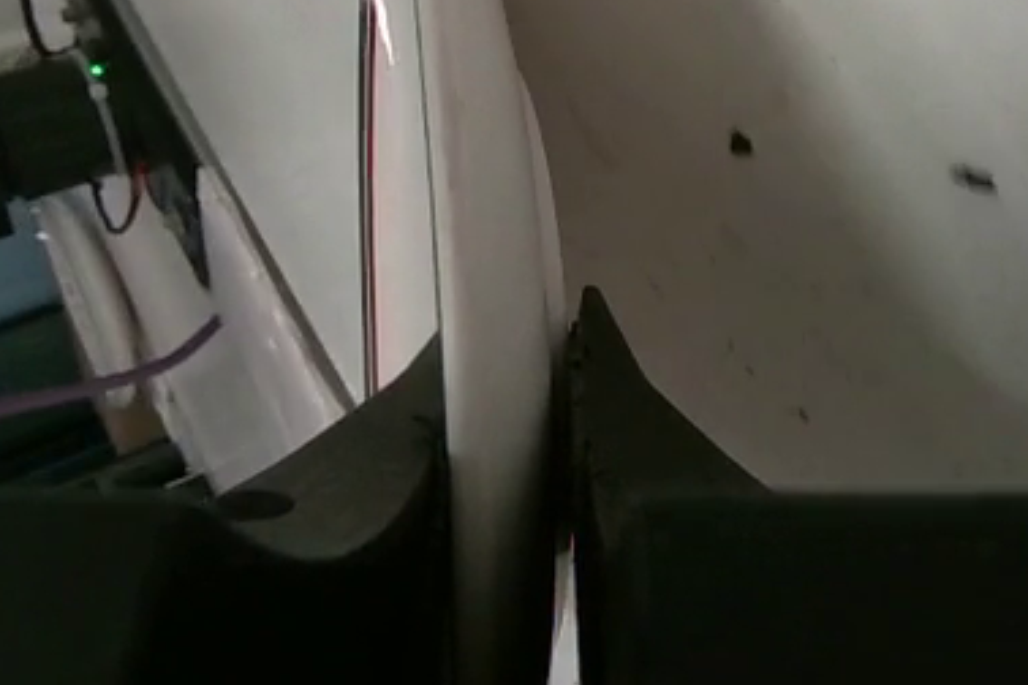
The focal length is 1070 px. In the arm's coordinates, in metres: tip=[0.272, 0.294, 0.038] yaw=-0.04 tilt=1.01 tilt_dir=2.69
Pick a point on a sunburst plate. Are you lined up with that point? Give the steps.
Sunburst plate: pixel (450, 66)
Spot straight below the gripper: (683, 251)
Gap right in the picture: about 0.010 m, after correcting for the viewing angle (in raw pixels, the point is left of the landing spot)
Gap up in the picture: about 0.045 m
Picture right, in the arm's axes = (cos(yaw), sin(yaw)) = (cos(-0.04), sin(-0.04)) = (0.999, -0.040)
Picture up, in the arm's axes = (-sin(yaw), cos(yaw)) = (0.040, 0.999)
Move = gap right * picture right + gap up * picture up = 0.010 * (0.999, -0.040) + 0.045 * (0.040, 0.999) = (0.012, 0.045) m
New position = tip + move = (0.272, 0.294) + (0.012, 0.045) = (0.284, 0.339) m
Distance to move = sqrt(0.012^2 + 0.045^2) = 0.047 m
Lined up (within 0.02 m)? 0.047 >= 0.02, so no
